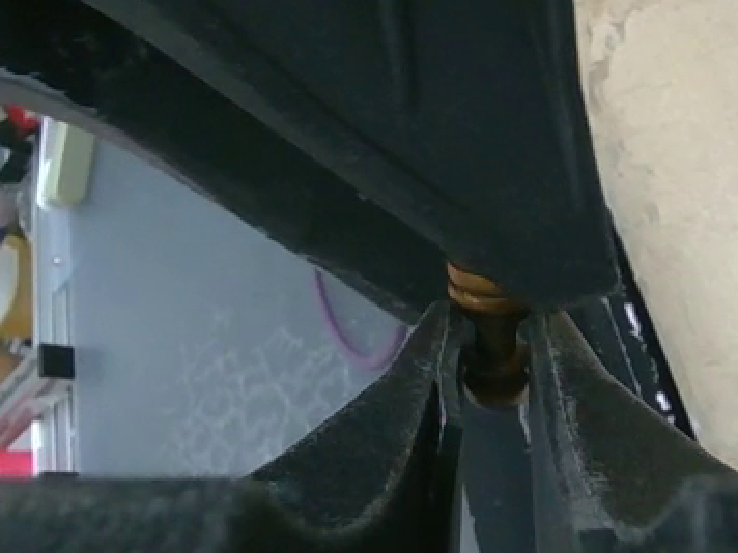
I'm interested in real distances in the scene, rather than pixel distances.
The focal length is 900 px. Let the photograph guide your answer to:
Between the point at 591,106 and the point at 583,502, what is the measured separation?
346 millimetres

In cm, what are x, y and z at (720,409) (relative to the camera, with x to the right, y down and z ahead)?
(12.9, 4.9, 31.8)

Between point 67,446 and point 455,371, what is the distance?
70.7 cm

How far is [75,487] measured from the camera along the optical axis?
0.121 feet

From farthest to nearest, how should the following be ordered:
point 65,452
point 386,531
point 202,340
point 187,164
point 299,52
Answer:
point 65,452, point 202,340, point 187,164, point 299,52, point 386,531

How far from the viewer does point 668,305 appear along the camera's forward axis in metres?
0.342

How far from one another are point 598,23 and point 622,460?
0.350 m

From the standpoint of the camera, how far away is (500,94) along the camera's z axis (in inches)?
4.43

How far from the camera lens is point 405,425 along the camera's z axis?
92 millimetres

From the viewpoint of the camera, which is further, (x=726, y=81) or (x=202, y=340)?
(x=202, y=340)

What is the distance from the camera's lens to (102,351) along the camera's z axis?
74.4 centimetres

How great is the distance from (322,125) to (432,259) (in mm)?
62

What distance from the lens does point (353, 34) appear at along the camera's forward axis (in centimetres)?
10.8

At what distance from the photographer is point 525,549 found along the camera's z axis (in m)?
0.372

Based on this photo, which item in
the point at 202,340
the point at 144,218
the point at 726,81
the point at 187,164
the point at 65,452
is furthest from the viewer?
the point at 65,452

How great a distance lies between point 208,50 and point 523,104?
39 millimetres

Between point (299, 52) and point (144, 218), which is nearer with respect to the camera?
point (299, 52)

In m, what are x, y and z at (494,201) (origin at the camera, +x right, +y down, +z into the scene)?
(0.016, -0.009, 0.112)

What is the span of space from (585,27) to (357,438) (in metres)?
0.351

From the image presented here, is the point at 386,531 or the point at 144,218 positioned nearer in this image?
the point at 386,531

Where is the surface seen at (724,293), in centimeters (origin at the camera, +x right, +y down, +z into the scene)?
(13.3, 0.6, 32.3)

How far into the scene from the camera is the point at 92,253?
79.2cm

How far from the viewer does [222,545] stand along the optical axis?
36mm
